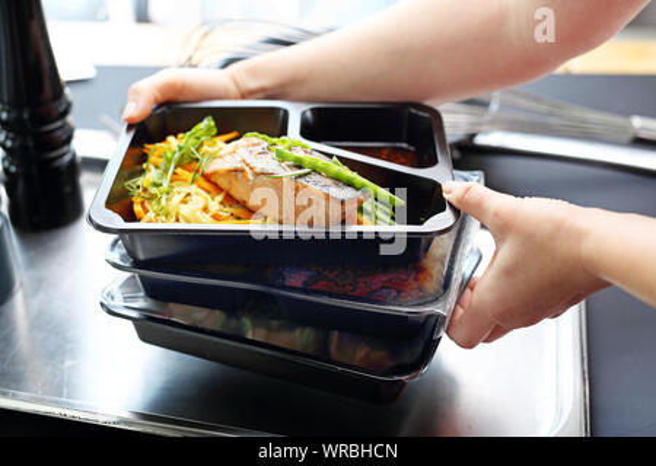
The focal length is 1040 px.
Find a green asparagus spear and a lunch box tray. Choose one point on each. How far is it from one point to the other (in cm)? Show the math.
Green asparagus spear: at (337, 174), depth ~ 64.6 cm
Lunch box tray: at (284, 342), depth ~ 67.6 cm
Difference in the image plane ~ 11.4 cm
Depth difference = 67.6 - 64.6 = 3.0 cm
Distance = sqrt(difference in the image plane**2 + depth difference**2) = sqrt(11.4**2 + 3.0**2) = 11.8 cm
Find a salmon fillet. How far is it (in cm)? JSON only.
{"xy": [282, 192], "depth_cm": 63.4}
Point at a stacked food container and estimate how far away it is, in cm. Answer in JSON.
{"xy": [299, 270], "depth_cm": 64.4}
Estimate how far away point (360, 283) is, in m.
0.642
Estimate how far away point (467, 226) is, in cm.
69.5
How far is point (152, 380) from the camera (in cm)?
72.0
